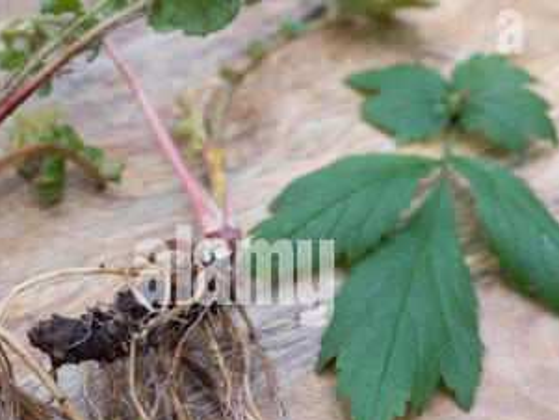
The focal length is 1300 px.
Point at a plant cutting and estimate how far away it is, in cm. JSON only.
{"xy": [426, 255], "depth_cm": 29.0}
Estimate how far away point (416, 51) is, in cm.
36.9
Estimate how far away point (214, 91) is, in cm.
34.7
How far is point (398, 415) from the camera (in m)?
0.27
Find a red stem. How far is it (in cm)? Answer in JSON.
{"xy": [168, 145], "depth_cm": 31.4}
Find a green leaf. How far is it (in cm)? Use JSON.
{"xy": [407, 324], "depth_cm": 27.6}
